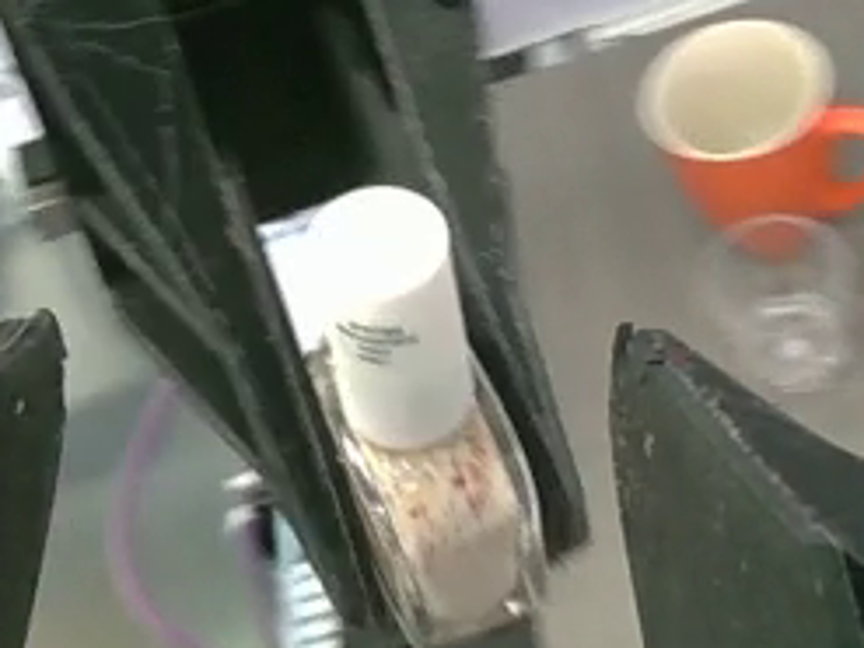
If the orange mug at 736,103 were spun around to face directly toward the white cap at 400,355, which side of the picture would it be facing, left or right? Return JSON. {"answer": "left"}
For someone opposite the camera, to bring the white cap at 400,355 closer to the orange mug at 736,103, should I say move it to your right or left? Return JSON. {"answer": "left"}
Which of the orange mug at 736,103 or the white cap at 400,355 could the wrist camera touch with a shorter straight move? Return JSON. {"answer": "the white cap"}
